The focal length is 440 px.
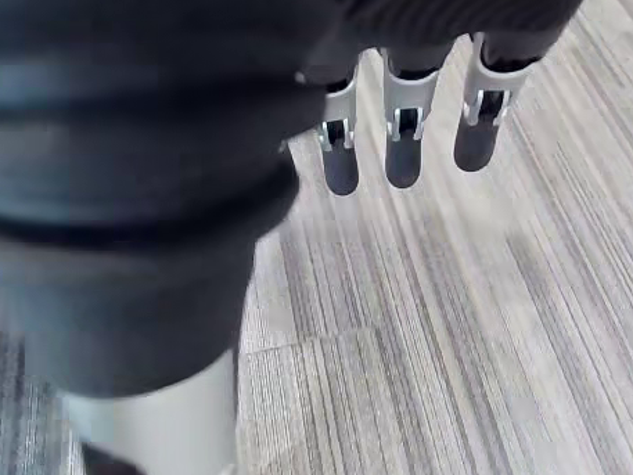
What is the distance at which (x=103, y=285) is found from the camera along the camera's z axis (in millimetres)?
60

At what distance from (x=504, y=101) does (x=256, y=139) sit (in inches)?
4.93

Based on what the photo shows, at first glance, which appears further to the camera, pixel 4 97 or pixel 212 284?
pixel 212 284

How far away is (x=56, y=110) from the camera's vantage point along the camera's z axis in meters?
0.046

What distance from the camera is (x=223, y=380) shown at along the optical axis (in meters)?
0.085

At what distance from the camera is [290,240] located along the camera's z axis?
466mm

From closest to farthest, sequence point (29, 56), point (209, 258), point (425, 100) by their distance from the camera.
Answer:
point (29, 56)
point (209, 258)
point (425, 100)

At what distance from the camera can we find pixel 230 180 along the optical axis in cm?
5.8

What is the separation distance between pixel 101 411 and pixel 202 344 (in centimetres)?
2.3

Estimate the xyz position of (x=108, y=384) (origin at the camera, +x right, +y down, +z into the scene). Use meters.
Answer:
(-0.035, 0.025, 0.074)

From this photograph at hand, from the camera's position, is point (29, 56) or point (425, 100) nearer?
point (29, 56)

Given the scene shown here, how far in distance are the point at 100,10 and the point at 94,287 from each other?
0.115 ft

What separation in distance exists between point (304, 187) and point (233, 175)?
43.8 centimetres

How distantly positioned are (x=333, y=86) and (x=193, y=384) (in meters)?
0.090

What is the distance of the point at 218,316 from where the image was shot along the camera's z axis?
7.4 cm

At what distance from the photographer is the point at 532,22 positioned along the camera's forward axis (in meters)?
0.066

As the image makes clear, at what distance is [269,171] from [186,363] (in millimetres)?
38

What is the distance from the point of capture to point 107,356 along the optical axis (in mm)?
70

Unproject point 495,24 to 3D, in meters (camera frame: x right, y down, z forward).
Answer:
(0.026, -0.032, 0.065)

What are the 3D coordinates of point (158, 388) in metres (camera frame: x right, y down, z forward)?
(-0.028, 0.027, 0.077)

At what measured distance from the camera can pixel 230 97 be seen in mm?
52

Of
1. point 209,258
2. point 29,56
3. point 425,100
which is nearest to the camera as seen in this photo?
point 29,56

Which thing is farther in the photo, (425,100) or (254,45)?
(425,100)
